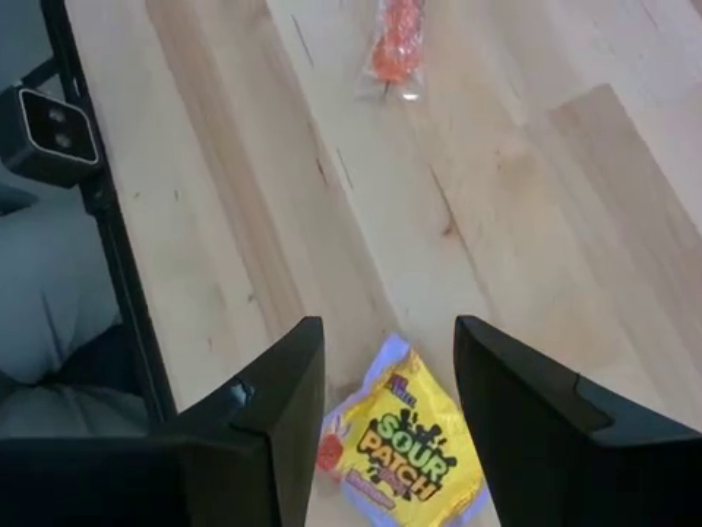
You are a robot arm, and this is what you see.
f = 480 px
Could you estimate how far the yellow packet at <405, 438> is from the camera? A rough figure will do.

20 centimeters.

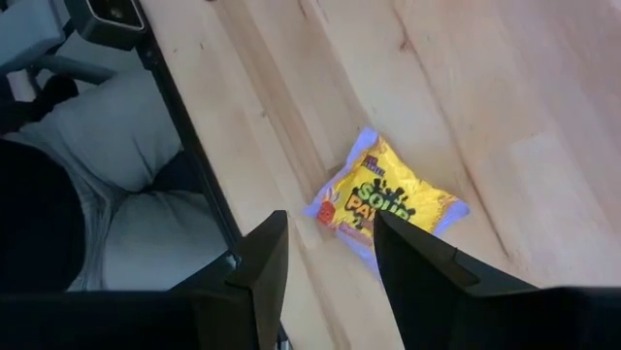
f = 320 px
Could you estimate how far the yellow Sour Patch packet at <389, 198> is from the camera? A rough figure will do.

19 centimeters.

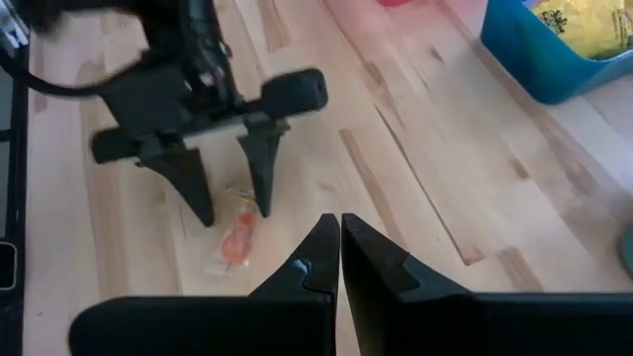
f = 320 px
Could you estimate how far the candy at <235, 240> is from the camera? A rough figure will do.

28 centimeters.

